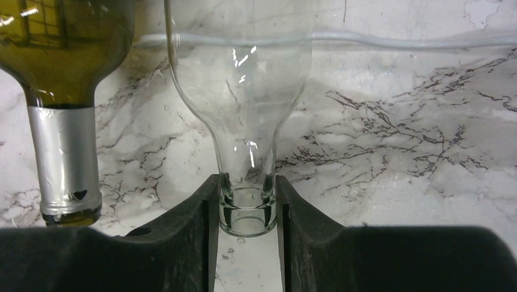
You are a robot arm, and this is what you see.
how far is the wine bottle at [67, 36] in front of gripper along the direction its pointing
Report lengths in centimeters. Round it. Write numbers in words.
Three centimetres.

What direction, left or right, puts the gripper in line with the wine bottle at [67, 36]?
Left.

